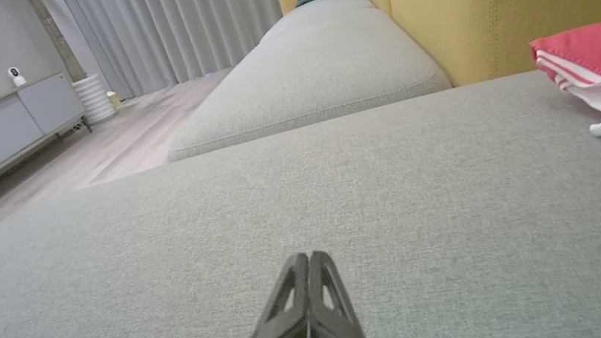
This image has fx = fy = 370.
Prompt: depth from camera for the spot at (31,245)
Roughly is fine. Don't use digits.
Response: Three hundred ninety-five millimetres.

Prompt: Could you estimate how far the spot at (154,70) is from the camera? Roughly is fine. Don't use digits.
Response: Three thousand nine hundred ninety-three millimetres.

Prompt: Which is nearer to us in this shot, the spot at (129,126) or the spot at (118,234)?
Response: The spot at (118,234).

Prompt: I need to know if the spot at (146,282) is closer than 100 millimetres to the camera.
Response: No.

